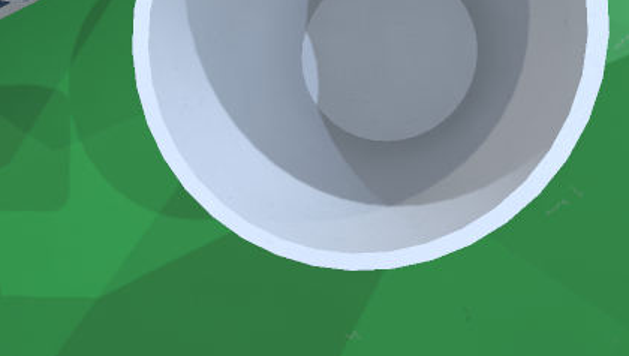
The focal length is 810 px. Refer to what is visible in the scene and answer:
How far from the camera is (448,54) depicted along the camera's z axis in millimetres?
232

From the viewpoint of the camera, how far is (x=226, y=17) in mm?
176

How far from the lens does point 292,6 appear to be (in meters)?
0.216

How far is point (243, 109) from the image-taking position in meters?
0.183

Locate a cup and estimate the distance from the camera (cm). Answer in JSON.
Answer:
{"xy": [370, 42], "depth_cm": 23.4}

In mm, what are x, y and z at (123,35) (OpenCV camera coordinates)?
(-59, -45, 248)

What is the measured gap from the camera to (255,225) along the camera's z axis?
0.144 m

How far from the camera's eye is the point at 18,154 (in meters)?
0.258

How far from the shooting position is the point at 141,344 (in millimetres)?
260

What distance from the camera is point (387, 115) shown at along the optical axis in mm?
236
